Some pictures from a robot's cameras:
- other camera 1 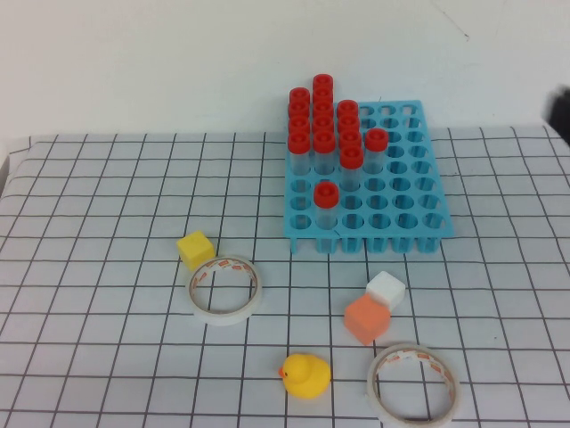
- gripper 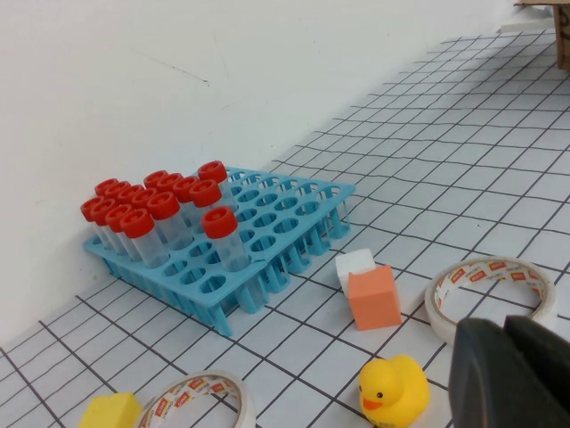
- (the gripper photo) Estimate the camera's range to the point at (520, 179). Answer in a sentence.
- The depth of the point at (520, 179) is 55 centimetres.
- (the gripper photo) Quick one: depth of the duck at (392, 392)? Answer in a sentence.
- The camera is separated from the duck at (392, 392) by 33 centimetres.
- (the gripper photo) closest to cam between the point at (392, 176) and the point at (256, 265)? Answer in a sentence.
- Of the point at (392, 176) and the point at (256, 265), the shallower in depth is the point at (256, 265).
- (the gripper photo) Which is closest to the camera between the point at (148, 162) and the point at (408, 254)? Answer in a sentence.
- Comparing how far the point at (148, 162) and the point at (408, 254) are from the camera, the nearer is the point at (408, 254).
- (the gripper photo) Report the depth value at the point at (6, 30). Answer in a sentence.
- The point at (6, 30) has a depth from the camera of 54 centimetres.
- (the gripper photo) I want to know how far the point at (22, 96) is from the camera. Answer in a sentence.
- The point at (22, 96) is at a depth of 56 centimetres.
